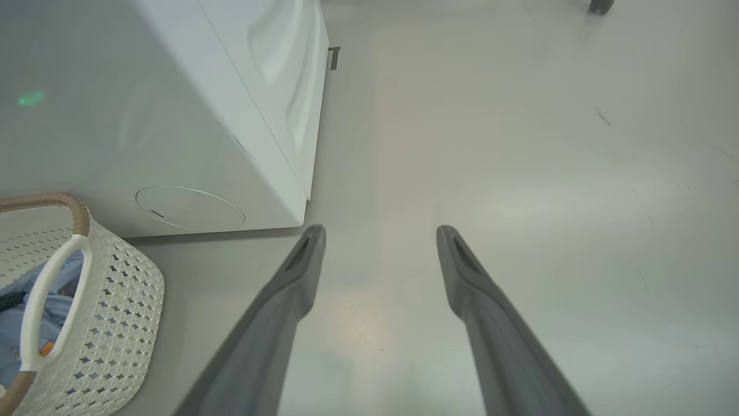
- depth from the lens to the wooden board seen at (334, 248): can't see any wooden board
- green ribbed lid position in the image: not found
